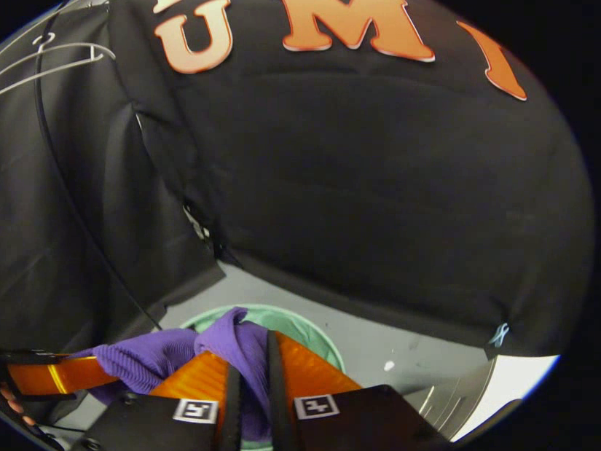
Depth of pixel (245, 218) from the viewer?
~93.2 cm
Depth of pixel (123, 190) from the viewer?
~73.8 cm
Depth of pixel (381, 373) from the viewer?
~75.2 cm
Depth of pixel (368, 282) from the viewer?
~89.7 cm
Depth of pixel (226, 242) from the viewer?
~106.7 cm
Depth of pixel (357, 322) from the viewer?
~94.4 cm
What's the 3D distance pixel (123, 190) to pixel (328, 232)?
~83.0 cm
